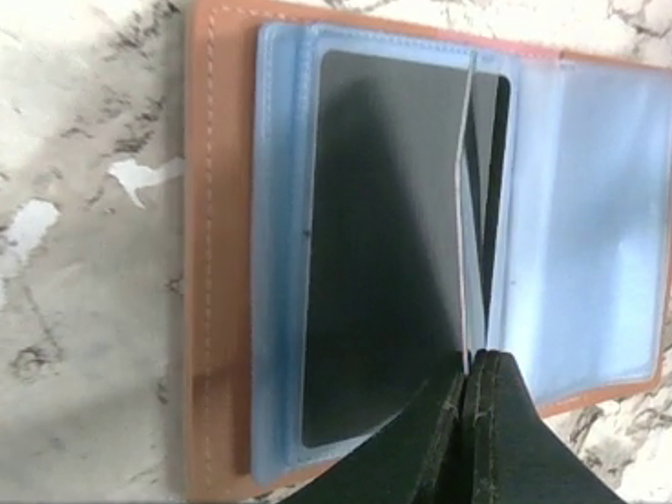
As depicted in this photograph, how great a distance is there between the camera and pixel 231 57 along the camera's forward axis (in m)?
0.157

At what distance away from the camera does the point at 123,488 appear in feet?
0.554

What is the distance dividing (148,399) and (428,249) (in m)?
0.067

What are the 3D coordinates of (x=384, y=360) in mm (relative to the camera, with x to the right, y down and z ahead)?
(12, 25, 184)

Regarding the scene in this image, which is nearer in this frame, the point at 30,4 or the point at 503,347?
the point at 30,4

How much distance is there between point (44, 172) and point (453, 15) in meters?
0.097

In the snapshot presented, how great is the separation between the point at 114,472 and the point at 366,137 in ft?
0.275

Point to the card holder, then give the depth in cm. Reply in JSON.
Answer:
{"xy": [588, 232], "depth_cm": 21.5}

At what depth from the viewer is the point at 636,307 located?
0.751 ft

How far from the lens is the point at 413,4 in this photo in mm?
185

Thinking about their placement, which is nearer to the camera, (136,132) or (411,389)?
(136,132)

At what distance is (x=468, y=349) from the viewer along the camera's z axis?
0.198m

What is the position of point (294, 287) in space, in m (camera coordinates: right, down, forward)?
(-0.008, 0.007, 0.170)

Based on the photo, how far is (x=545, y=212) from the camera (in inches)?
8.09

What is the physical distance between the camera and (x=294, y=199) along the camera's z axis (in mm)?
166

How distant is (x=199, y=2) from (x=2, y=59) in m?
0.034

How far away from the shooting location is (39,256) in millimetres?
154
